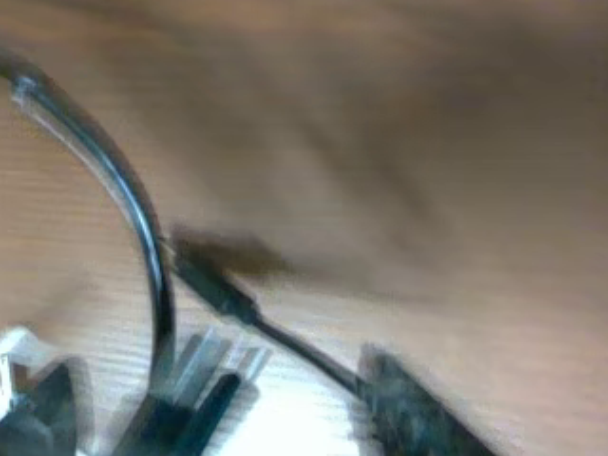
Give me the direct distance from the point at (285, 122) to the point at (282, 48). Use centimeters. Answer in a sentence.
I get 2.7 centimeters.
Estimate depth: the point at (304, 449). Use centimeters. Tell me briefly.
Roughly 20.8 centimeters from the viewpoint.
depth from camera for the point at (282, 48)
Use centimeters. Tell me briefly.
Roughly 21.5 centimeters from the viewpoint.
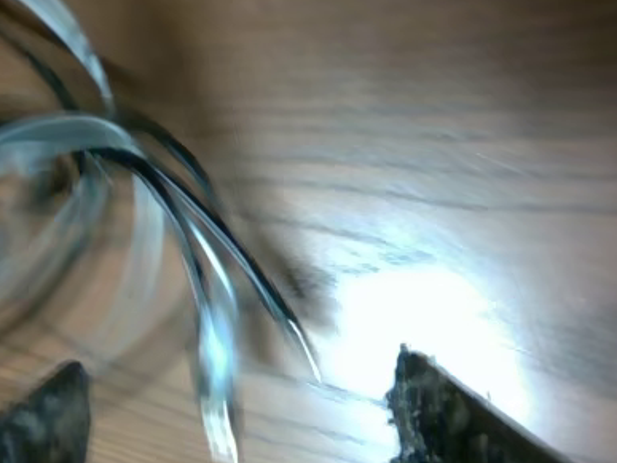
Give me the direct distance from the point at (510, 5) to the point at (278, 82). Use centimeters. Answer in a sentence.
I get 6.5 centimeters.
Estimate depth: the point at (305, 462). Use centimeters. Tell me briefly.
Roughly 21.1 centimeters from the viewpoint.
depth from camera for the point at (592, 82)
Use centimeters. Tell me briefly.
Roughly 13.6 centimeters from the viewpoint.
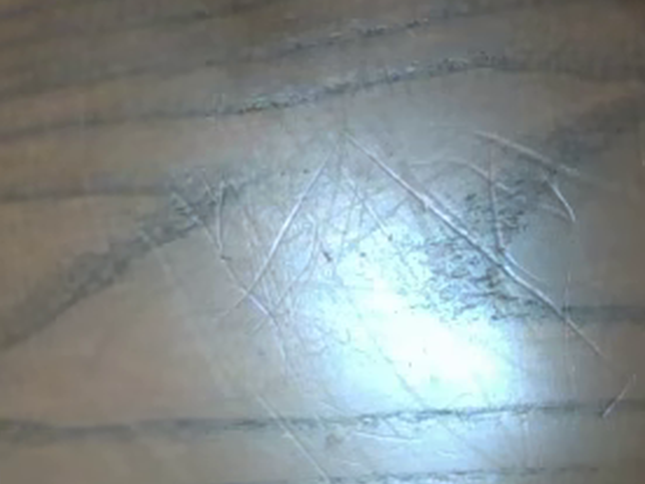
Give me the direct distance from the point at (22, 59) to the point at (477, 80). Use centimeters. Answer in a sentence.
I get 9.0 centimeters.
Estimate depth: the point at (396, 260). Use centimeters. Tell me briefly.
Roughly 15.9 centimeters from the viewpoint.
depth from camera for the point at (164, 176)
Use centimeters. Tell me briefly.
Roughly 15.9 centimeters from the viewpoint.
